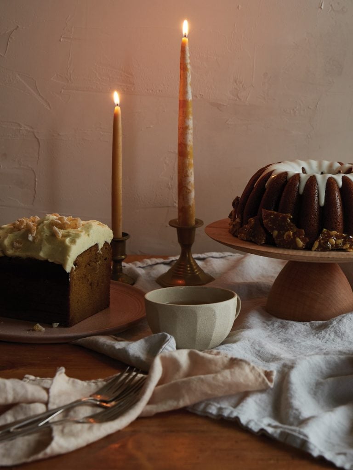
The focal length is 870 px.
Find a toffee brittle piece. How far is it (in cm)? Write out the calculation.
Position in the image: (283, 230)
Edges: (262, 211), (304, 248)
Apparent size = sqrt((304 - 262)^2 + (248 - 211)^2) = 56 px
Physical size ≈ 6.3 cm
Depth = focal length * physical size / apparent size = 870 * 6.3 / 56 = 97.9 cm
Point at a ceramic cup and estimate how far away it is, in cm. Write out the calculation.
Position in the image: (192, 315)
Edges: (146, 311), (236, 317)
Apparent size = sqrt((236 - 146)^2 + (317 - 311)^2) = 90 px
Physical size ≈ 9.3 cm
Depth = focal length * physical size / apparent size = 870 * 9.3 / 90 = 89.9 cm
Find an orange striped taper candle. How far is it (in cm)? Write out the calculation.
Position in the image: (185, 139)
Edges: (185, 21), (185, 226)
Apparent size = 226 - 21 = 205 px
Physical size ≈ 27.2 cm
Depth = focal length * physical size / apparent size = 870 * 27.2 / 205 = 115.4 cm
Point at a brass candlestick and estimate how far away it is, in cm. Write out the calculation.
Position in the image: (185, 260)
Edges: (183, 285), (195, 219)
Apparent size = sqrt((195 - 183)^2 + (285 - 219)^2) = 67 px
Physical size ≈ 9.2 cm
Depth = focal length * physical size / apparent size = 870 * 9.2 / 67 = 119.5 cm
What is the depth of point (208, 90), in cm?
135.1
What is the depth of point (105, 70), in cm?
134.5
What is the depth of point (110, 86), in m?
1.349
